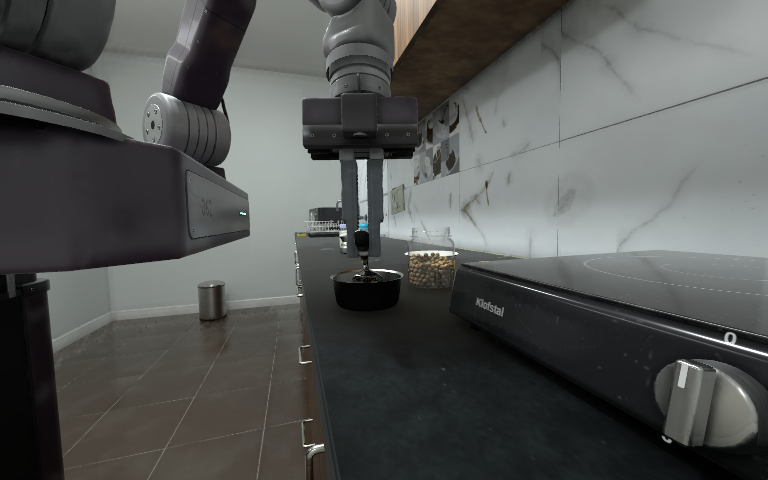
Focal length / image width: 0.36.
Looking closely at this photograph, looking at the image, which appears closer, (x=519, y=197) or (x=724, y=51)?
(x=724, y=51)

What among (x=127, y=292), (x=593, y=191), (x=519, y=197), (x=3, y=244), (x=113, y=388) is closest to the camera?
(x=3, y=244)

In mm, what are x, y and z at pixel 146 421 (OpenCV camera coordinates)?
(-1184, 905, 1487)

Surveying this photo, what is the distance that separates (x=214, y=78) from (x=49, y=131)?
1.305ft

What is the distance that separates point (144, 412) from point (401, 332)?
1.960 m

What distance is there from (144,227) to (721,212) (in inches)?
28.06

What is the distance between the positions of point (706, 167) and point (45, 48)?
76.5 centimetres

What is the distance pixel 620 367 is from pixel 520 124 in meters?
0.818

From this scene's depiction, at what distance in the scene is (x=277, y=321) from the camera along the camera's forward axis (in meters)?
2.958

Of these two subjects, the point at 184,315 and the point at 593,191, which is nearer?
the point at 593,191

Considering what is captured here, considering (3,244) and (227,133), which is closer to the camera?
(3,244)

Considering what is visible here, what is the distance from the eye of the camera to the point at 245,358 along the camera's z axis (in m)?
2.160

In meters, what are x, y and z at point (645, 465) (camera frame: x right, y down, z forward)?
(0.119, 0.103, 0.136)

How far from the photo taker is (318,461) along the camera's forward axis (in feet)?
2.649

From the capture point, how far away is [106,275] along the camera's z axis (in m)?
3.029

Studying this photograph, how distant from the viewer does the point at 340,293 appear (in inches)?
14.82

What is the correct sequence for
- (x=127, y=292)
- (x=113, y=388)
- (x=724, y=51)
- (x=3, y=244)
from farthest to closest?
(x=127, y=292) → (x=113, y=388) → (x=724, y=51) → (x=3, y=244)

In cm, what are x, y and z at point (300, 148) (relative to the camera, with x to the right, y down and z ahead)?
(-99.0, -108.5, 353.5)

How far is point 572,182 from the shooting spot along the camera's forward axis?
68.7 centimetres

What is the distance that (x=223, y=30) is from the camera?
1.453ft

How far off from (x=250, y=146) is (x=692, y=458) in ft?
12.525

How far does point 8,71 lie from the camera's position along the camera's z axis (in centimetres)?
17.6

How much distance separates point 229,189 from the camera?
38.0 centimetres
